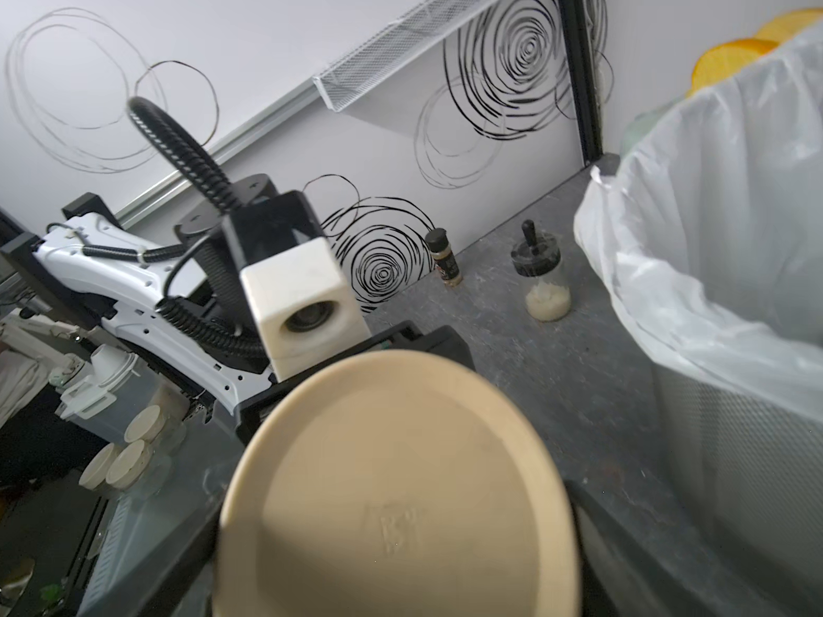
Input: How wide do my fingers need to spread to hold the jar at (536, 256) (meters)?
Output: 0.05 meters
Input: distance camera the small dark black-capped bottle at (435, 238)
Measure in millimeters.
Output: 637 millimeters
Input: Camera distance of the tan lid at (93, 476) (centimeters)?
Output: 67 centimeters
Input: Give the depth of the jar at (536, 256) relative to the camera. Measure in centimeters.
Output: 47 centimeters
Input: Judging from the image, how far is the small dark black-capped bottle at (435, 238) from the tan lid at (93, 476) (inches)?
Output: 31 inches
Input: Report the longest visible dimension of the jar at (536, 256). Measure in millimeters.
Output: 148 millimeters
